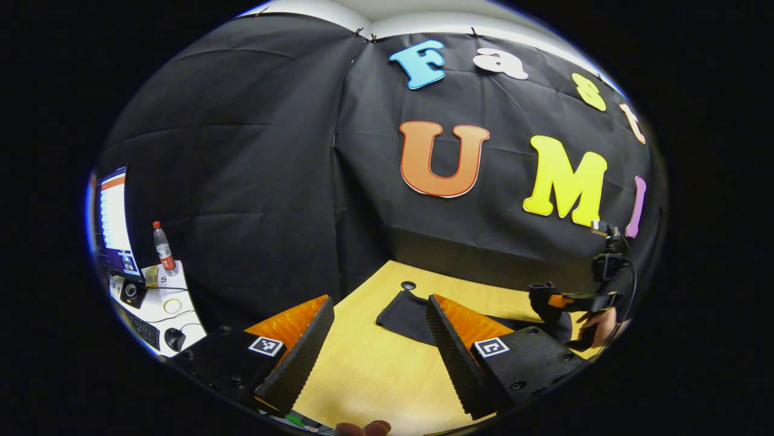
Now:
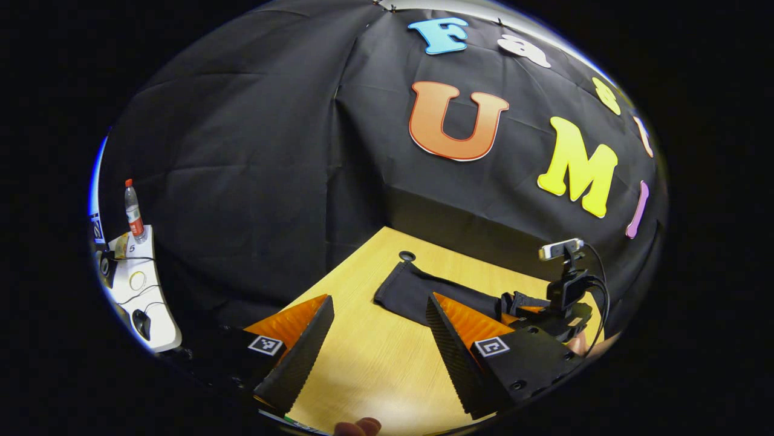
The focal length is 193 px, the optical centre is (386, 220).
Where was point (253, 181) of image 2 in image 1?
[271, 225]
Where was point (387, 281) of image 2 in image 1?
[388, 306]
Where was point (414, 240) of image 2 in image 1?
[416, 270]
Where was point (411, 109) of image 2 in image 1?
[401, 152]
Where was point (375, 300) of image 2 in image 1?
[377, 322]
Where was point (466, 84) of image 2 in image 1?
[448, 117]
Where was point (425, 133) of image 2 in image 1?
[415, 175]
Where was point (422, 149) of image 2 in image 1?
[414, 190]
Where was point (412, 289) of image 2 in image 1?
[410, 313]
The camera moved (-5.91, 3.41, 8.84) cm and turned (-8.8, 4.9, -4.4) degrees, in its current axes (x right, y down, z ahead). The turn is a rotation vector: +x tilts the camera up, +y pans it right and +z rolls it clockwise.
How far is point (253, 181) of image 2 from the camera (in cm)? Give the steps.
Same point in image 1: (271, 225)
Lens distortion: too large to triangulate
Depth ≈ 49.7 cm
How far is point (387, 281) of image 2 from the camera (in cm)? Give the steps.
Same point in image 1: (388, 306)
Lens distortion: too large to triangulate
Depth ≈ 45.7 cm
